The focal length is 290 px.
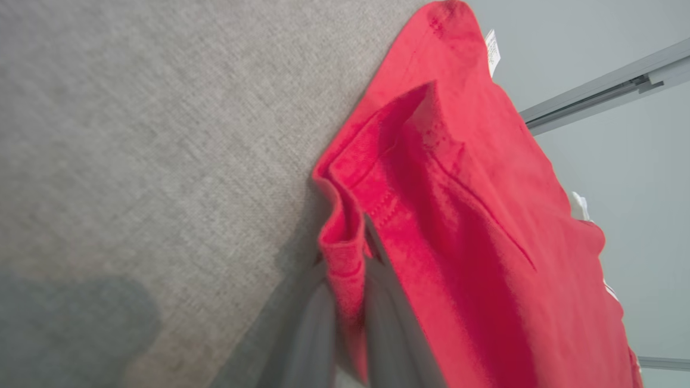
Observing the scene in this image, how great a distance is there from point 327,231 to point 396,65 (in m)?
0.093

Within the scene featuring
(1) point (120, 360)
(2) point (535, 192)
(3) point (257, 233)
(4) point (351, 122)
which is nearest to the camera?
(1) point (120, 360)

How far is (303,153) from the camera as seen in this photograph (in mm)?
94

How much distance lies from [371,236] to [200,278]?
0.046 m

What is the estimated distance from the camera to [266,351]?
0.076 metres

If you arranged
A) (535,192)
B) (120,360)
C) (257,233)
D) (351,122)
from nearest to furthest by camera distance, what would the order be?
(120,360)
(257,233)
(351,122)
(535,192)

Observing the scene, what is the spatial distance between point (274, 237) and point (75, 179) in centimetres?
4.5

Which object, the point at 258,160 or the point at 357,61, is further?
the point at 357,61

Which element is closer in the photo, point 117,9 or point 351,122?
point 117,9

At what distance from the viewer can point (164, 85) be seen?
0.241 feet

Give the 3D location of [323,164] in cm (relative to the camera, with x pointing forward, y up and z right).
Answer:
(9.7, 1.0, -0.7)

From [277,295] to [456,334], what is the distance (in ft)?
0.234

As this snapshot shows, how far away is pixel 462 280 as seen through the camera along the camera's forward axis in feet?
0.370

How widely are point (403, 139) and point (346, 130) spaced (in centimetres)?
2.3

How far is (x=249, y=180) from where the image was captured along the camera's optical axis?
3.21 inches

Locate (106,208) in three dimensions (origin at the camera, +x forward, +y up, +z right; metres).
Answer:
(0.062, -0.003, -0.050)

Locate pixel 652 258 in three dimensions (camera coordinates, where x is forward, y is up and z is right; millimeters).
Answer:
(651, -155, 723)

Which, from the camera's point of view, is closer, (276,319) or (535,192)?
(276,319)

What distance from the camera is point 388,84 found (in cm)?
12.9

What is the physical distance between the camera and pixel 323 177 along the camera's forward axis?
9.6 centimetres

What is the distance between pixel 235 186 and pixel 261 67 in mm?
41

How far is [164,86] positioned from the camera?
7.4 cm

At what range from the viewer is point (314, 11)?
4.53 inches
